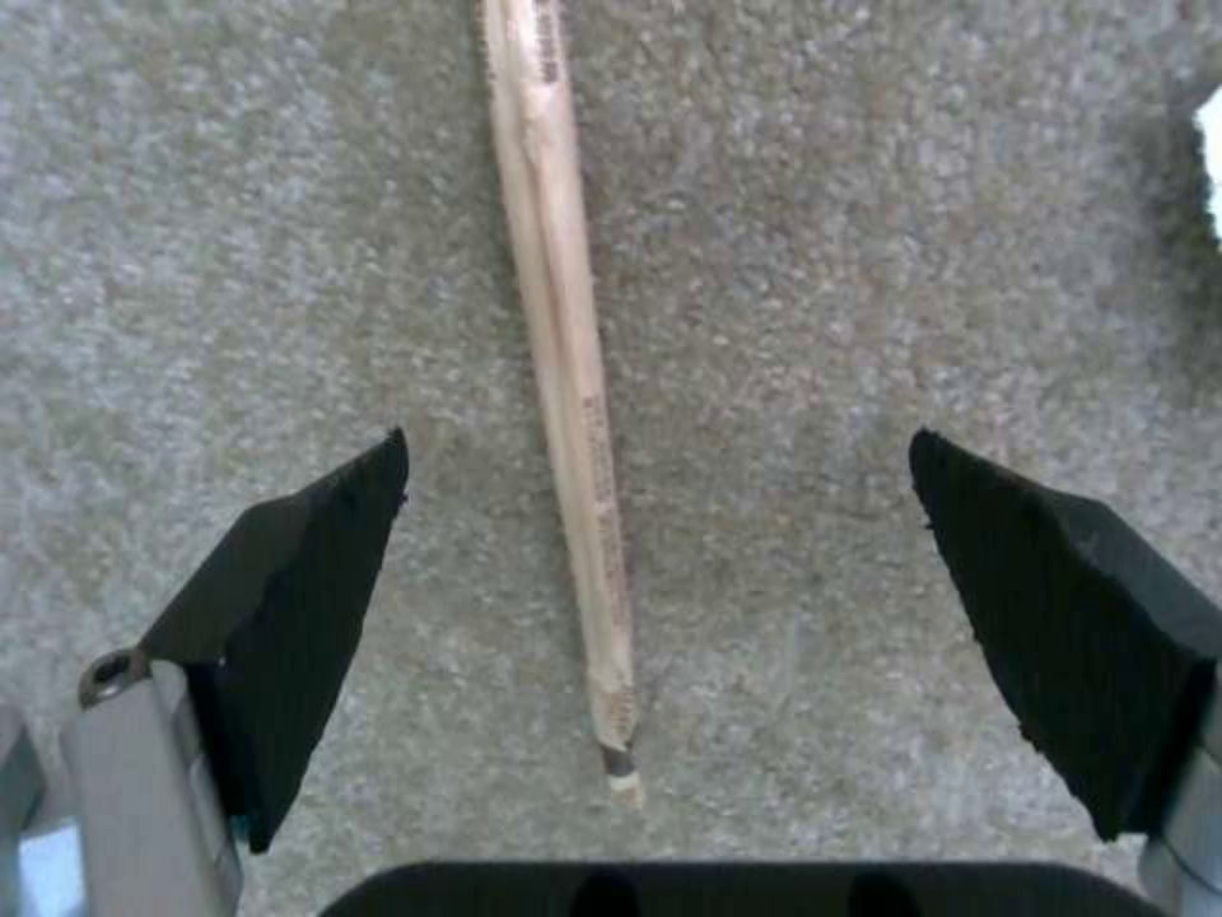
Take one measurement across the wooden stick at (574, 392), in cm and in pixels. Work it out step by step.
Actual size ≈ 1.5 cm
Opposite edges: (539, 397), (605, 389)
Apparent size = √((605 - 539)² + (397 - 389)²) = 66 px
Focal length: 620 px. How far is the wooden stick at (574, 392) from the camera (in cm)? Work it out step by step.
Depth = focal length · actual size / apparent size = 620 · 1.5 / 66 = 14.1 cm
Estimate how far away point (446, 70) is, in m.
0.13
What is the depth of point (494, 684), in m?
0.18
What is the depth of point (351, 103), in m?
0.14
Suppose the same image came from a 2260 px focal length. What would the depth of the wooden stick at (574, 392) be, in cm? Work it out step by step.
Depth = focal length · actual size / apparent size = 2260 · 1.5 / 66 = 51.4 cm
